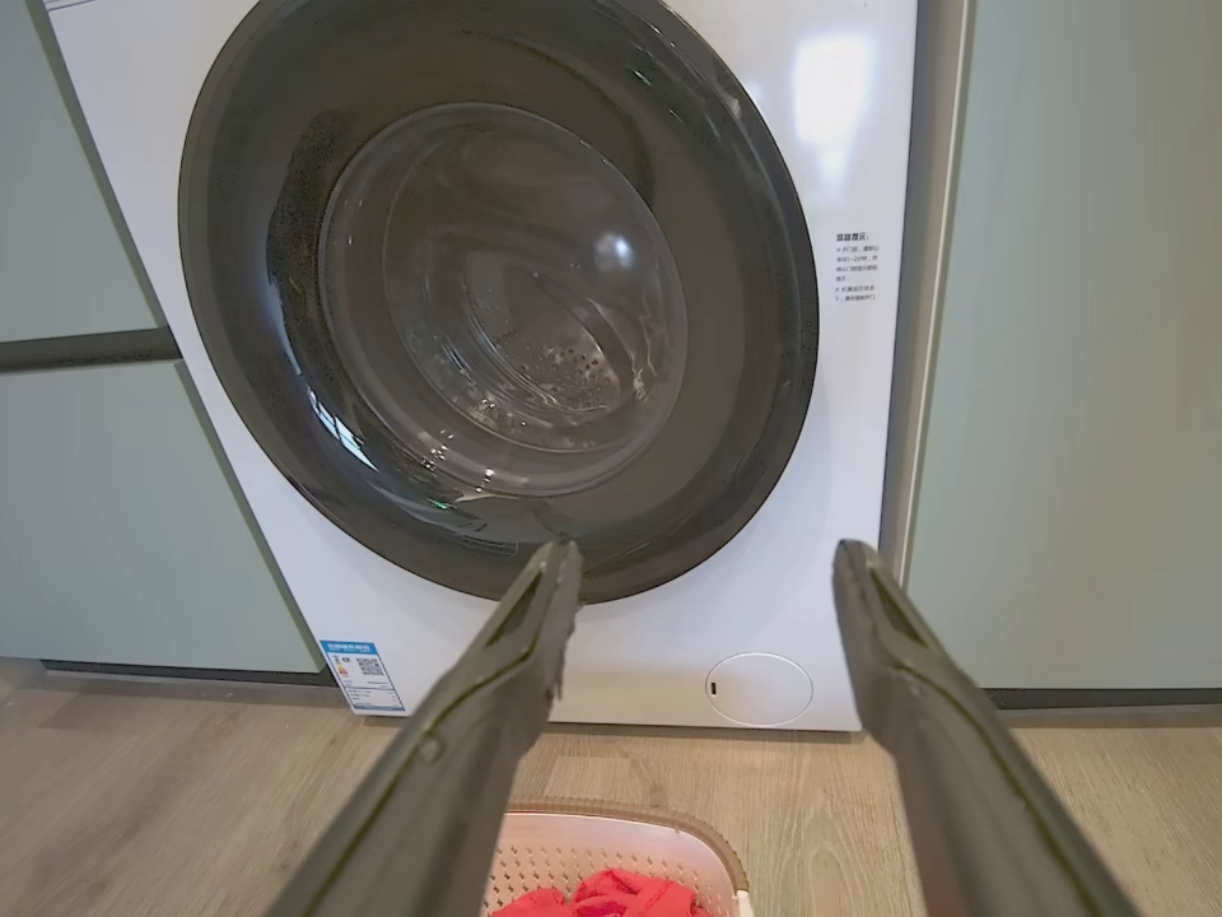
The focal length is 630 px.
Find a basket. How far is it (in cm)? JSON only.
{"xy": [568, 838], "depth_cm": 50.0}
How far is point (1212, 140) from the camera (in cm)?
41.3
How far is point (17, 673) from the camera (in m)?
0.874
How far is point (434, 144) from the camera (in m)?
0.438
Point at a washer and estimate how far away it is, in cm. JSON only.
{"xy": [517, 218], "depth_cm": 47.0}
